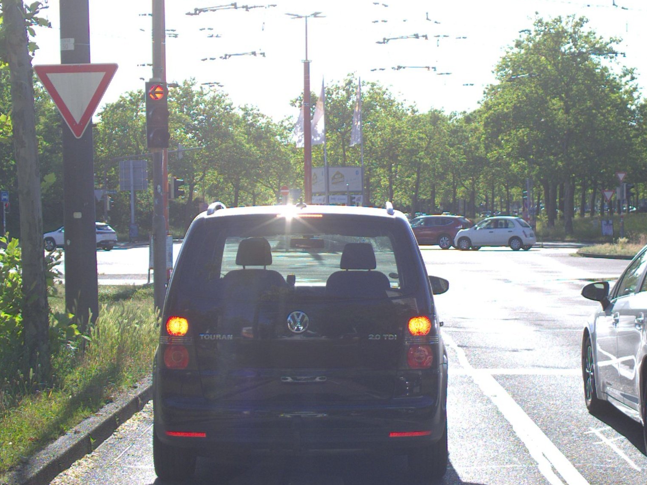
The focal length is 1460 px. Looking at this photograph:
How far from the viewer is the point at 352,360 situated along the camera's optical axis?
801 cm

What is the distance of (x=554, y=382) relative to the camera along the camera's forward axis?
14.1 m

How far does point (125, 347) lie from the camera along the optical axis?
14.1 metres

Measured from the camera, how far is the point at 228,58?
3333 cm

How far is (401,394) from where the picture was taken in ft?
26.2

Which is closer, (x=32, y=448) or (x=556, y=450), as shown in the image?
(x=32, y=448)

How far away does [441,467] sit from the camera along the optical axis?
835 cm

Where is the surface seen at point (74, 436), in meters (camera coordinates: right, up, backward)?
(-1.63, -1.26, -9.60)

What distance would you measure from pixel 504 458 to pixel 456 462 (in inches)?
12.4

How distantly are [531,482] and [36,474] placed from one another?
2876mm

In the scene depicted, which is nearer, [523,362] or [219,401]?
[219,401]

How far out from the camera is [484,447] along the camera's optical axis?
997cm

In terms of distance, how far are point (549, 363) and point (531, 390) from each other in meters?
2.73

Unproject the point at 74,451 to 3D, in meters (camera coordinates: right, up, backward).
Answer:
(-1.53, -1.28, -9.01)

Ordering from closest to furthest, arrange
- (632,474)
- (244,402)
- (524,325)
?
(244,402) < (632,474) < (524,325)

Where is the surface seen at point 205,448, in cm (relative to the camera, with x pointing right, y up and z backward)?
(-64, -111, -797)

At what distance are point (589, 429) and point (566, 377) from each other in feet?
12.3

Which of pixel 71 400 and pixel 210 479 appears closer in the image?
pixel 210 479

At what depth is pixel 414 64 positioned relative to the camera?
3667 cm

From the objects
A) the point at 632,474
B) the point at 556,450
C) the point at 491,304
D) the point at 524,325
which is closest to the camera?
the point at 632,474

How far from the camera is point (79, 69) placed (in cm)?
1451

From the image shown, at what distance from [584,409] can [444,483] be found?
4178mm

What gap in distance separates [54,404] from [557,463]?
383cm
